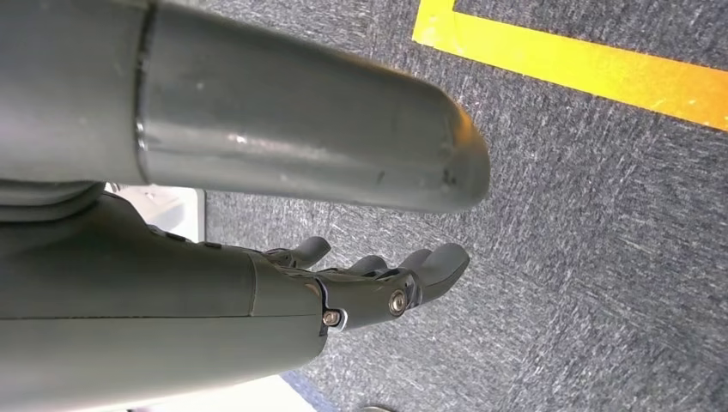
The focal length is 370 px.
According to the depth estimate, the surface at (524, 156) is 61.5 centimetres from the camera.
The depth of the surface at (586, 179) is 57.1 centimetres.
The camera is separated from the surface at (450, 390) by 89.7 centimetres.
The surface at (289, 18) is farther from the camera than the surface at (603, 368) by 17.2 centimetres.
